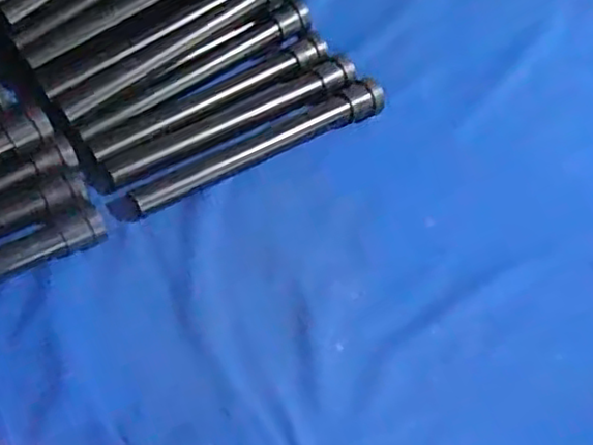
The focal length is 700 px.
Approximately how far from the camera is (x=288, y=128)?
2.054 feet

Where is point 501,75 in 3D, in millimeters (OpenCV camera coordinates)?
(181, -135, 712)

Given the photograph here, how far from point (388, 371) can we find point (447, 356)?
46mm

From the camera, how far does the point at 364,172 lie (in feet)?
2.038

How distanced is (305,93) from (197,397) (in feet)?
0.968

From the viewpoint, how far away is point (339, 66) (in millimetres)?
665

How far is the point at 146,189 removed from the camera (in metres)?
0.563

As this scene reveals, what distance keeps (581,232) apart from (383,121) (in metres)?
0.181

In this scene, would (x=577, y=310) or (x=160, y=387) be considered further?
(x=577, y=310)

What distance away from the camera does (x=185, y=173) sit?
578mm

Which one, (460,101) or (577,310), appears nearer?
(577,310)

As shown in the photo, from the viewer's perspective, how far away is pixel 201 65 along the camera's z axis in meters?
0.632

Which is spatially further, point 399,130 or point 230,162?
point 399,130

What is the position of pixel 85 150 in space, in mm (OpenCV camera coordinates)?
(-176, -61, 568)

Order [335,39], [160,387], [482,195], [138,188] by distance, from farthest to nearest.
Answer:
1. [335,39]
2. [482,195]
3. [138,188]
4. [160,387]

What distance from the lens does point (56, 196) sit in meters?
0.531

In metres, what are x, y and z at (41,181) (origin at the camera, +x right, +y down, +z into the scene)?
(-0.201, -0.033, 0.533)

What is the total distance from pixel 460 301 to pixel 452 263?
0.111 feet

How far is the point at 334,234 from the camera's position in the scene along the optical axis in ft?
1.884

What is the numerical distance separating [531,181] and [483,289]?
11.8 centimetres

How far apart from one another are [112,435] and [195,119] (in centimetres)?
27.7

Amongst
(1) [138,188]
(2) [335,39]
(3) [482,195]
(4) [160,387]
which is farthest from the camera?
(2) [335,39]

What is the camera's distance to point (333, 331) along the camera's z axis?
529 mm
